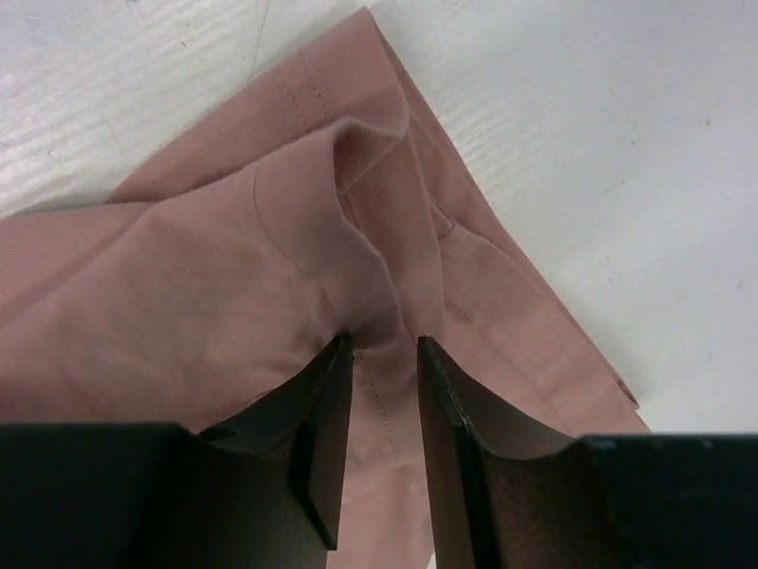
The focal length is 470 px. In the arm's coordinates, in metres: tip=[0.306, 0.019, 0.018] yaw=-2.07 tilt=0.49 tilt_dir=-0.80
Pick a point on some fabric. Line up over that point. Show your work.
Fabric: at (316, 212)
Spot straight below the gripper: (384, 348)
Gap right in the picture ≈ -0.019 m
Gap up in the picture ≈ 0.047 m
Picture right, in the arm's axes = (cos(yaw), sin(yaw)) = (cos(-2.07), sin(-2.07)) = (-0.479, -0.878)
Picture up, in the arm's axes = (-sin(yaw), cos(yaw)) = (0.878, -0.479)
Move = gap right × picture right + gap up × picture up = -0.019 × (-0.479, -0.878) + 0.047 × (0.878, -0.479) = (0.050, -0.006) m
New position = tip + move = (0.306, 0.019) + (0.050, -0.006) = (0.356, 0.013) m
Length of the move = √(0.050² + (-0.006)²) = 0.050 m
Lined up to begin with (within 0.02 m)? 0.050 ≥ 0.02, so no
